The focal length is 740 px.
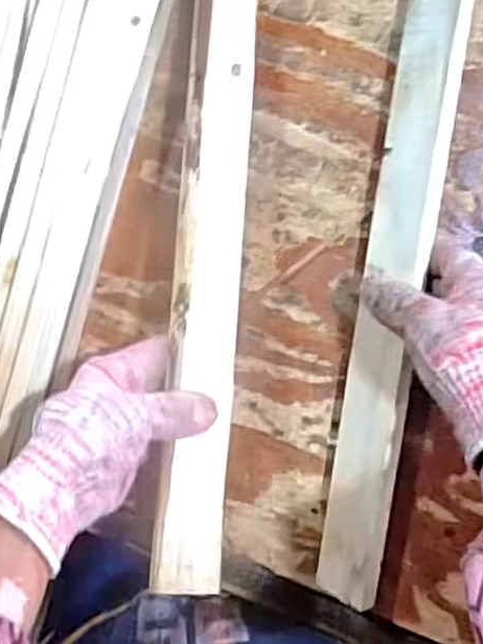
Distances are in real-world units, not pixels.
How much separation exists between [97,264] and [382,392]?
0.695ft

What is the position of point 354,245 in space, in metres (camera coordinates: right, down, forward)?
(0.078, -0.053, 0.512)

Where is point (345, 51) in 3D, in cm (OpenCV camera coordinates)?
(7.2, -18.6, 50.5)

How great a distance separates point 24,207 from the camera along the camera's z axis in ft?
1.60

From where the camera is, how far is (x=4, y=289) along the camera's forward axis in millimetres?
489

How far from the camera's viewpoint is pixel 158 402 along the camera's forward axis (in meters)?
0.42

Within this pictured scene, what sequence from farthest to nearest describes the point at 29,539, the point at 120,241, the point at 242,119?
1. the point at 120,241
2. the point at 242,119
3. the point at 29,539

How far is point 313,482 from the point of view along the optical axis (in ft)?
1.71

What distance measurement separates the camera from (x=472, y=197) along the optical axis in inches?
20.08

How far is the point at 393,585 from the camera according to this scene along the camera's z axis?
1.727 feet

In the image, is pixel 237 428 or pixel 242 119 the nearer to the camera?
pixel 242 119

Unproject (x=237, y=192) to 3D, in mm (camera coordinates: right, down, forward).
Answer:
(-2, -82, 465)

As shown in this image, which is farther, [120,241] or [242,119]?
[120,241]

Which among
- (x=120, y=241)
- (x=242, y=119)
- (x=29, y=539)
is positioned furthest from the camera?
(x=120, y=241)

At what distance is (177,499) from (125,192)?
216 millimetres

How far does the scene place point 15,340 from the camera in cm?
49.0

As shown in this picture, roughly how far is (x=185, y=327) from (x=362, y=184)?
164 millimetres

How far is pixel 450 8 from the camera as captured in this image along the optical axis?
0.47 m

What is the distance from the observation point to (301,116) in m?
0.51

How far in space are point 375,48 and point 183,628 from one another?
1.371ft

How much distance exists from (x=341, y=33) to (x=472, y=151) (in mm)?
120

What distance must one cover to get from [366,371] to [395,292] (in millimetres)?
63
